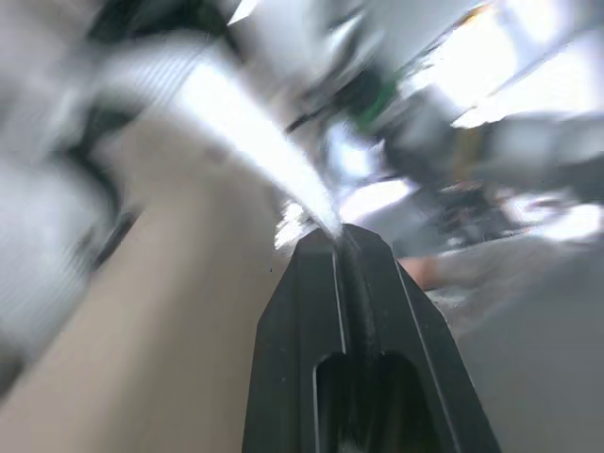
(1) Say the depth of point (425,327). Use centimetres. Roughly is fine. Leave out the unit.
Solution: 6
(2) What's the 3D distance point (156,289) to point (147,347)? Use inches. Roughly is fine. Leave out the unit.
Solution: 1
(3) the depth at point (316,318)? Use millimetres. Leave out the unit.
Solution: 60
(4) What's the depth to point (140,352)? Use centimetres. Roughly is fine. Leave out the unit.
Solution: 16
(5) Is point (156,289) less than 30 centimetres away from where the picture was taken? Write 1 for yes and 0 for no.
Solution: 1
